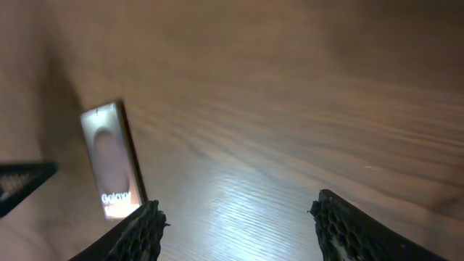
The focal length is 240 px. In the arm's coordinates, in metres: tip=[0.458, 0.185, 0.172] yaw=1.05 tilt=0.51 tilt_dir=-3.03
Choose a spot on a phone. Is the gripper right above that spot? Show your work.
Phone: at (104, 120)
Where the gripper would land: (280, 156)
Gap right in the picture ≈ -0.246 m
Gap up in the picture ≈ 0.041 m
Picture right, in the arm's axes = (cos(yaw), sin(yaw)) = (cos(1.05), sin(1.05)) = (0.498, 0.867)
Picture up, in the arm's axes = (-sin(yaw), cos(yaw)) = (-0.867, 0.498)
Move = gap right · picture right + gap up · picture up = -0.246 · (0.498, 0.867) + 0.041 · (-0.867, 0.498) = (-0.158, -0.193) m
Goal = tip + move = (0.458, 0.185) + (-0.158, -0.193) = (0.300, -0.008) m
Length of the move = √((-0.158)² + (-0.193)²) = 0.249 m
Lined up (within 0.02 m)? 0.249 ≥ 0.02, so no
